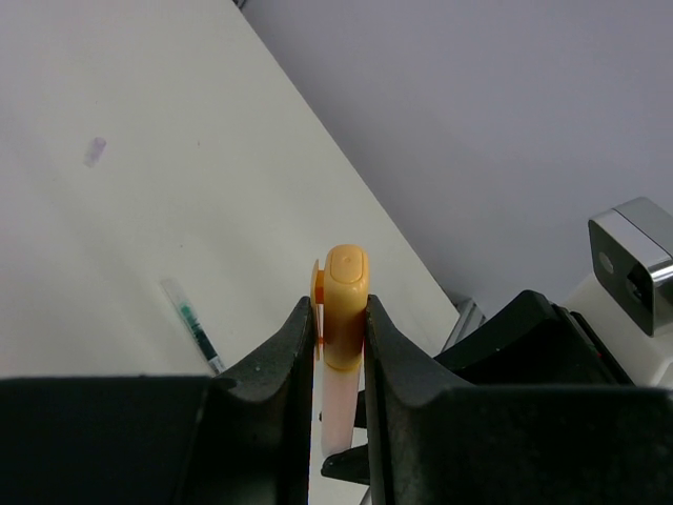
1. Camera-to-point (425, 238) range in meters?
0.785 meters.
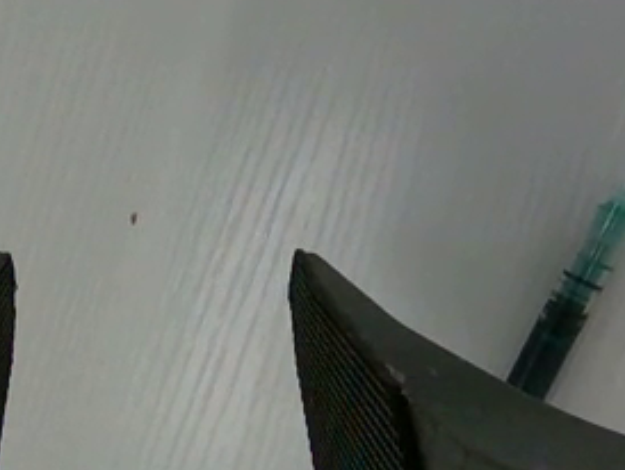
2. Camera-to-point (261, 185) range in meters?
0.251 meters.
